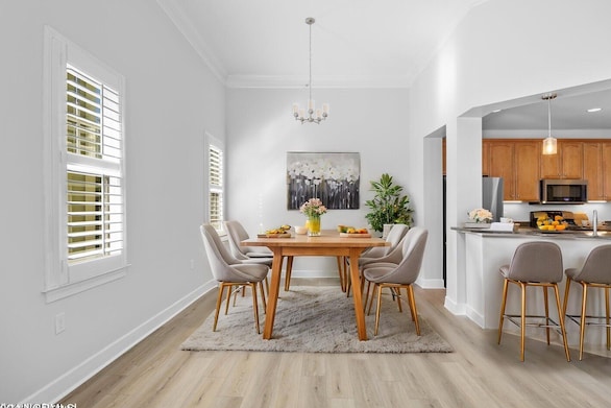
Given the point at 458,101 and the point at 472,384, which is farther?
the point at 458,101

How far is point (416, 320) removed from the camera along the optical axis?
10.00ft

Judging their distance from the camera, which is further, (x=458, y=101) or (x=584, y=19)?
(x=458, y=101)

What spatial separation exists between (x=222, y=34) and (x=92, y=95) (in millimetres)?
2344

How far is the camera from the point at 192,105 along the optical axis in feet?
14.1

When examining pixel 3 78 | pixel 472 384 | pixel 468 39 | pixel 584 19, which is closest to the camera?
pixel 3 78

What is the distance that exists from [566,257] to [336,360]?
2.23m

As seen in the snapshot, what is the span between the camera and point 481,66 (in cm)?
343

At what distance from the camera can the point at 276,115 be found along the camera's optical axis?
577 centimetres

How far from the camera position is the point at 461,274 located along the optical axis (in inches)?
149

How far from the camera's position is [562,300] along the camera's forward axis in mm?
3048

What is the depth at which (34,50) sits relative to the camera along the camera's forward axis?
193cm

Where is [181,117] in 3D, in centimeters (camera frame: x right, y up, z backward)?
(-138, 97, -399)

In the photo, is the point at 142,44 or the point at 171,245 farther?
the point at 171,245

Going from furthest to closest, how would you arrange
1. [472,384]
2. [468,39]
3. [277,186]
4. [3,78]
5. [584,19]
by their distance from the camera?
[277,186] → [468,39] → [584,19] → [472,384] → [3,78]

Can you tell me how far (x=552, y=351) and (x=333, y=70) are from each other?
4437 millimetres

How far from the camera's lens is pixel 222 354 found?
2730 millimetres

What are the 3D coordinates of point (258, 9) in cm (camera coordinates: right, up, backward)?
(-50, 204, -373)

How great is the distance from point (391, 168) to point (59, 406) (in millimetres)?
4920

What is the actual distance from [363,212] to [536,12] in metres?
3.41

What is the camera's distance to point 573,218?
604cm

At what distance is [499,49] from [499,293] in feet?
7.48

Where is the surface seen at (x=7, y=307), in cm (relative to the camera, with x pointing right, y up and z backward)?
(-145, -50, -175)
